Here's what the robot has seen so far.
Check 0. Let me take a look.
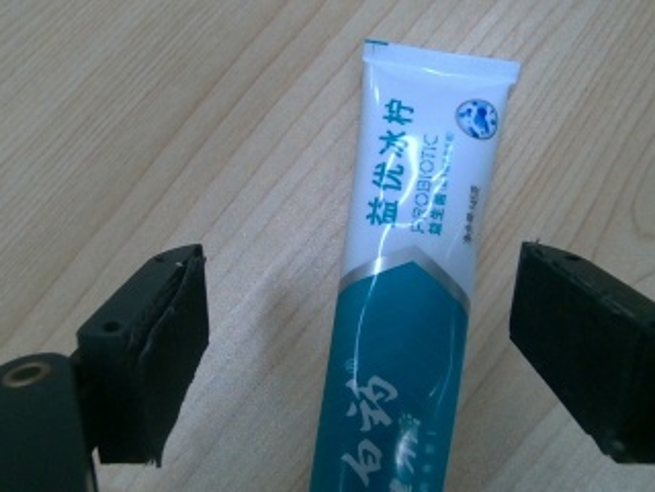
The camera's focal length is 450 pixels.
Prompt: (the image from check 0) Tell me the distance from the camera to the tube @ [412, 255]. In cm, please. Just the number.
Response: 11.7

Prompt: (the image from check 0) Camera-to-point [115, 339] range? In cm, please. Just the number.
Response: 6.3

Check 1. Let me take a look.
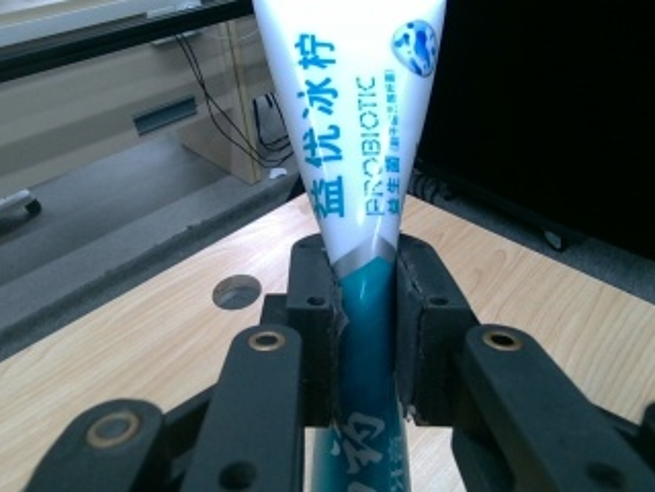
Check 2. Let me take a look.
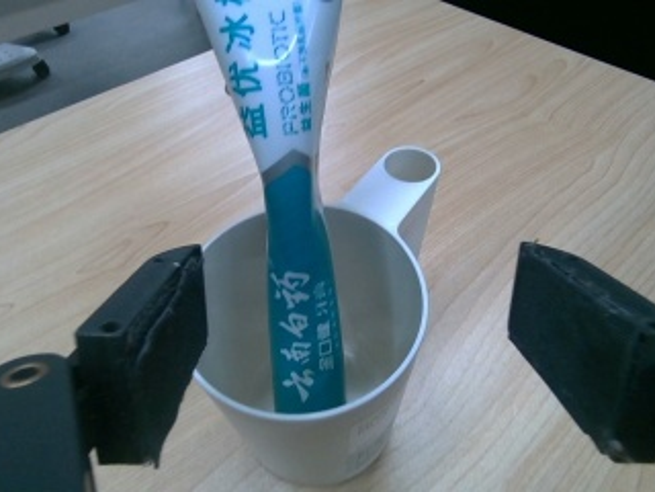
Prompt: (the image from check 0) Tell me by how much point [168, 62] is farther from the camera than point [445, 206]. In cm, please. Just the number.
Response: 3.2

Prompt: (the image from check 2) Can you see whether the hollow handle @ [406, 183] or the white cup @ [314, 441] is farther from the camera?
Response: hollow handle

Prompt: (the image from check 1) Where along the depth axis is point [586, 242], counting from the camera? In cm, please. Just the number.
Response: 140.5

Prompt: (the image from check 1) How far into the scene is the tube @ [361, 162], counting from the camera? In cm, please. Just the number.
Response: 8.9

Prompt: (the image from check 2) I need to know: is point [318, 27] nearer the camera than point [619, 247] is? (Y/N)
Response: Y

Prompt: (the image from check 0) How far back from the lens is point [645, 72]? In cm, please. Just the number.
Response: 13.5

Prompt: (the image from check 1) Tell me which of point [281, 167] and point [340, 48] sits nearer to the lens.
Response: point [340, 48]

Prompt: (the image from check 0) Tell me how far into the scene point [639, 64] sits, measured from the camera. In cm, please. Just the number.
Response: 13.6

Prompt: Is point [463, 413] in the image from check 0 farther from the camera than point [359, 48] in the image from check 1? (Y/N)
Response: Y

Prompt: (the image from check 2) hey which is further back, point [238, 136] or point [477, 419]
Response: point [238, 136]

